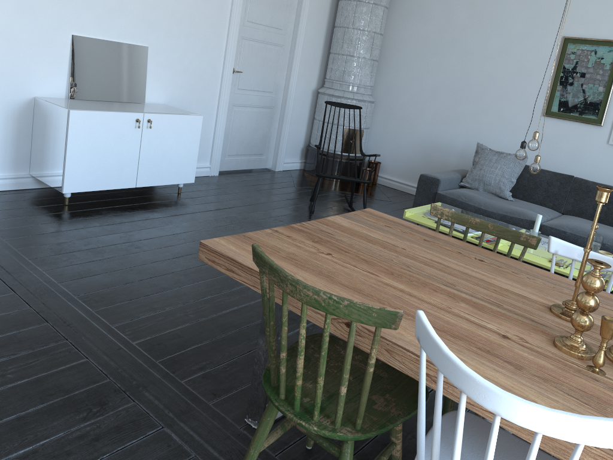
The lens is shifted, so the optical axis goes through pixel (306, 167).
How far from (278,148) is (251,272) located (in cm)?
486

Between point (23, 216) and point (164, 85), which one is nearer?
point (23, 216)

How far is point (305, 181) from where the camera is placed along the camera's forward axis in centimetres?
615

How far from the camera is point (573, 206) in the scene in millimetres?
4938

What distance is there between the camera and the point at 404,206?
5738mm

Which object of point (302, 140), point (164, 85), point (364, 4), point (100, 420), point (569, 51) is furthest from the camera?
point (302, 140)

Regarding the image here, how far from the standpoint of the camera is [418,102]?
636 cm

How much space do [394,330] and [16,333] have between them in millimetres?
1761

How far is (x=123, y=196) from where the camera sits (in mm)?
4406

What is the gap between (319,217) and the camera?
15.7 feet

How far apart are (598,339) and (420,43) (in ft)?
17.2

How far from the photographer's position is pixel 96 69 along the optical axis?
434cm

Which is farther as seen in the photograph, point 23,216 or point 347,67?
point 347,67

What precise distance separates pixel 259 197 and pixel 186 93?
124 cm

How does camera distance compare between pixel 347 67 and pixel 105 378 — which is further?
pixel 347 67

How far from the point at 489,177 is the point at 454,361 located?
440 cm

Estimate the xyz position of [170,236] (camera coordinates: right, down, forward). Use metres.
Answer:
(-0.95, 0.48, 3.69)

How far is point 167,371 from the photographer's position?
217 centimetres

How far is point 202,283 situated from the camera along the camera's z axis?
304 centimetres

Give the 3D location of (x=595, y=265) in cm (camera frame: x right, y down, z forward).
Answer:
(72, 25, 132)

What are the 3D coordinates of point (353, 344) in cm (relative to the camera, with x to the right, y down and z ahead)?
(11, 42, 124)

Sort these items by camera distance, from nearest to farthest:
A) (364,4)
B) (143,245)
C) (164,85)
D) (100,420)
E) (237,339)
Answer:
1. (100,420)
2. (237,339)
3. (143,245)
4. (164,85)
5. (364,4)

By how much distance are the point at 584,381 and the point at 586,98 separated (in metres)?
4.67
